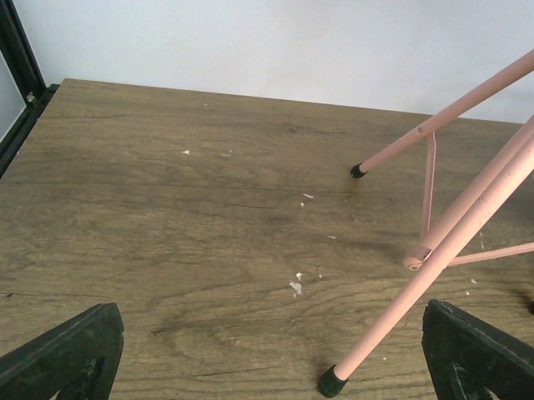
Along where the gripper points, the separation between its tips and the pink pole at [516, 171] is 11.4 centimeters.
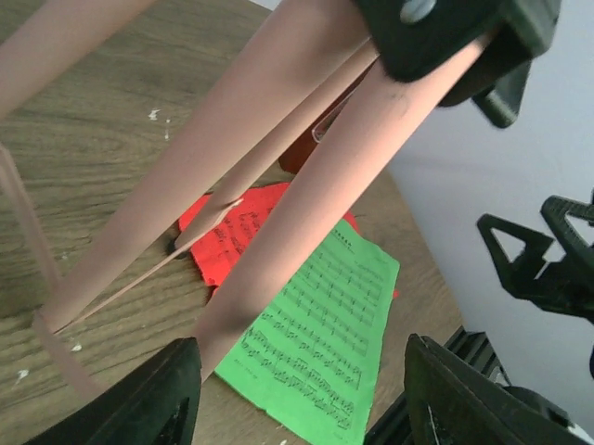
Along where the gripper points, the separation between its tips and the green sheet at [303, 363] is 21.6 centimeters.
